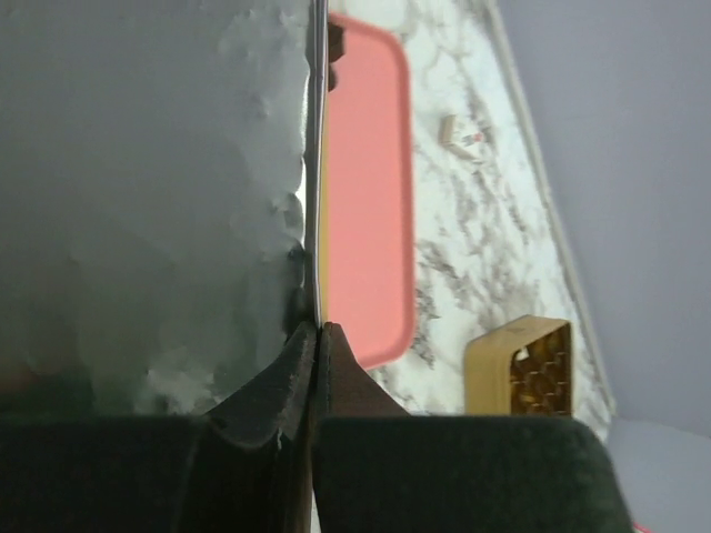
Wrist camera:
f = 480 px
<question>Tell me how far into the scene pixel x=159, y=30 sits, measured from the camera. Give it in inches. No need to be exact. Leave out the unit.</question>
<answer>6</answer>
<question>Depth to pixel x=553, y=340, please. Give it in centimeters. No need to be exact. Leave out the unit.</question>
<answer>64</answer>
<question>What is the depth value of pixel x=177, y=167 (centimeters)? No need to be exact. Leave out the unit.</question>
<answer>15</answer>
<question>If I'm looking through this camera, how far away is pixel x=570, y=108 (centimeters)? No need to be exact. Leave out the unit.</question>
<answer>63</answer>
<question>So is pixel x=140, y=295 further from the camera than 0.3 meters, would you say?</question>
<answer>No</answer>
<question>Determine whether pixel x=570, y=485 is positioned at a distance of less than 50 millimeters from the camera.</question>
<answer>Yes</answer>
